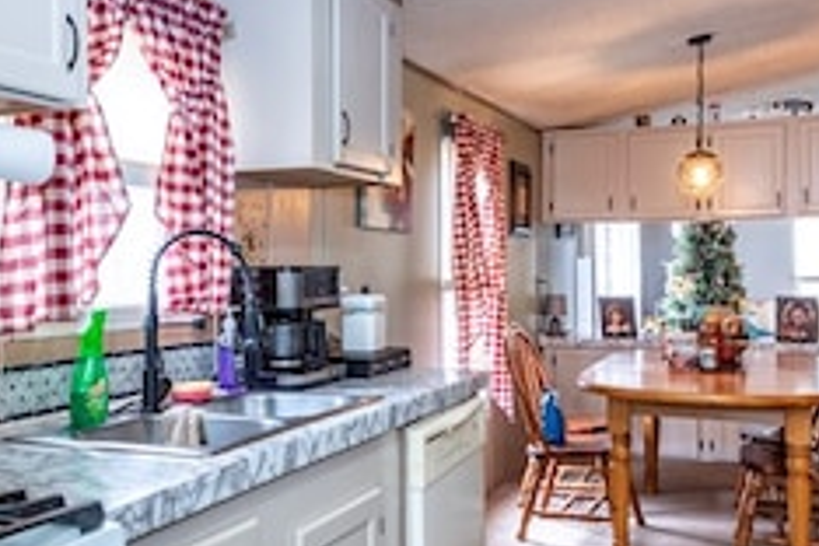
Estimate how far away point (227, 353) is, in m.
2.457
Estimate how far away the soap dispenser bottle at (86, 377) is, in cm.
194.0
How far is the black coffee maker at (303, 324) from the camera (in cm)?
266.4
